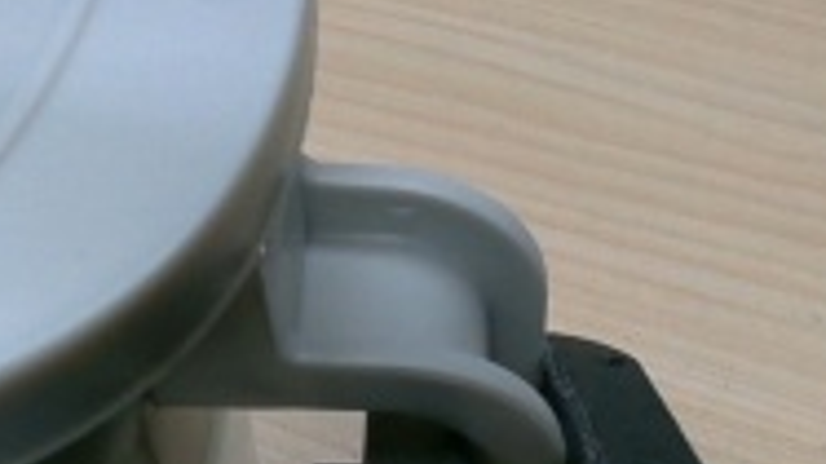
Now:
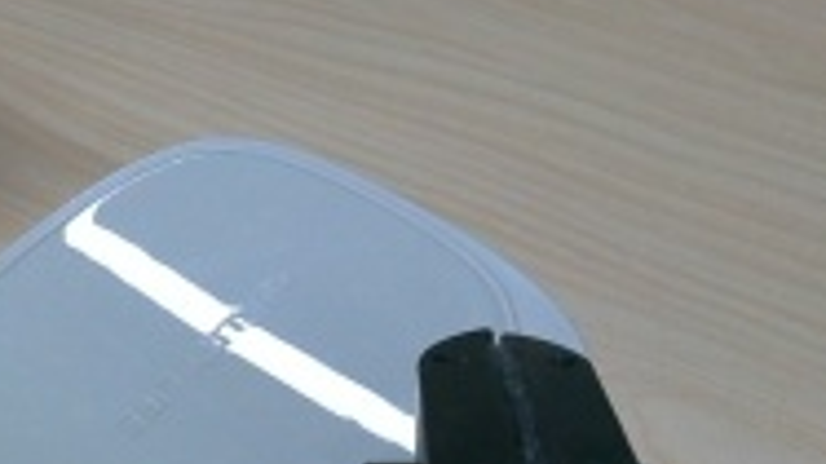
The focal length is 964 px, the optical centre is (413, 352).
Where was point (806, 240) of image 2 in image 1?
[396, 94]
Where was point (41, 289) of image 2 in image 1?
out of view
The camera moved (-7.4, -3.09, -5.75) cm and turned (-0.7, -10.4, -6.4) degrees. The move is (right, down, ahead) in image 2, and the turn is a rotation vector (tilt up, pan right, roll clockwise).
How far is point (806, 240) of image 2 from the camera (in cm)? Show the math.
Match in image 1: (396, 94)
Lens distortion: small
Without the rotation = (396, 94) rotated by (0.7, 10.4, 6.4) degrees = (603, 87)
Shift in x = 603 - 806 = -203 px
Pixels from centre = 603 - 413 = 190 px
Depth = (focal length * move right - pixels from centre * move ahead) / shift = (964 * (-7.4) - 190 * (-5.75)) / (-203) = (-7133.6 - (-1092.5)) / (-203) = -6041.1 / (-203) = 29.8 cm
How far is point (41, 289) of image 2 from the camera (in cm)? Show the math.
Match in image 1: out of view, so can't triangulate
Estimated depth ≈ 16.3 cm
